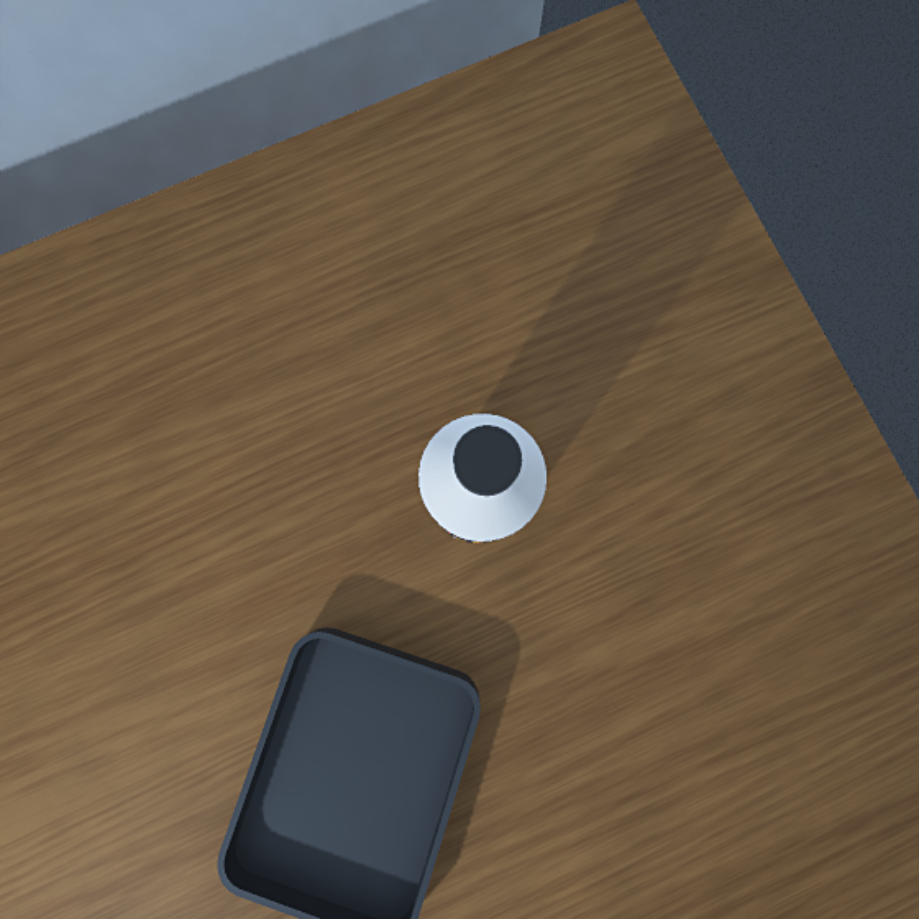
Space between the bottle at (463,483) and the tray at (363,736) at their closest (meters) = 0.092
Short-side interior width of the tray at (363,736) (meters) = 0.132
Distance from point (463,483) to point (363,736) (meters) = 0.270
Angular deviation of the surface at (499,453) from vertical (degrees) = 90
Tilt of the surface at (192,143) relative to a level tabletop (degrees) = 90
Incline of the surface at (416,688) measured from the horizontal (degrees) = 0
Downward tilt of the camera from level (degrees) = 82
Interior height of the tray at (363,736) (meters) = 0.020
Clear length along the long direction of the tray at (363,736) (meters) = 0.171
